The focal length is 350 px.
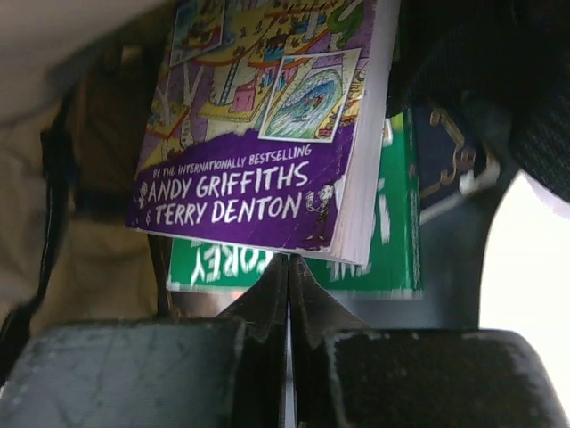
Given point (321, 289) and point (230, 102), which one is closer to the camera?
point (321, 289)

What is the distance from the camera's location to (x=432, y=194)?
15.5cm

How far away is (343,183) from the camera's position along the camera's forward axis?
0.410 ft

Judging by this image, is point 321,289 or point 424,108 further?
point 424,108

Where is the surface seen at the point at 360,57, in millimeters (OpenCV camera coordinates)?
(26, -62, 133)

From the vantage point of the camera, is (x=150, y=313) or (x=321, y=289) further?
(x=150, y=313)

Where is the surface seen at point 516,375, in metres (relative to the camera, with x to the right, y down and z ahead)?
(0.020, 0.014, 0.031)

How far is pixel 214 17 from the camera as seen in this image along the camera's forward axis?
180mm

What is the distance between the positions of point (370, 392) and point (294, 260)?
0.10 meters

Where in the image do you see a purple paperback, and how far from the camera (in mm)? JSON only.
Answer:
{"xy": [267, 134], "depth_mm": 148}

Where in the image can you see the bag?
[85,254]

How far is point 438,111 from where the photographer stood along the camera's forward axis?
6.18 inches

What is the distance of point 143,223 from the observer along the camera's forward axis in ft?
0.58

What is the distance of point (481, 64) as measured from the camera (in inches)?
5.41

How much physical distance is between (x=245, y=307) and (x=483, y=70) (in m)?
0.13

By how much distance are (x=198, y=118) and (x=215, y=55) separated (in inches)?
1.30

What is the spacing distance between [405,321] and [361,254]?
58 millimetres

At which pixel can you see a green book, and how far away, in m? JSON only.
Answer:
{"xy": [396, 241], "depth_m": 0.139}

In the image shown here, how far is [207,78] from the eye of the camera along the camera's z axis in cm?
17.4

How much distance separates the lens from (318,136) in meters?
0.14
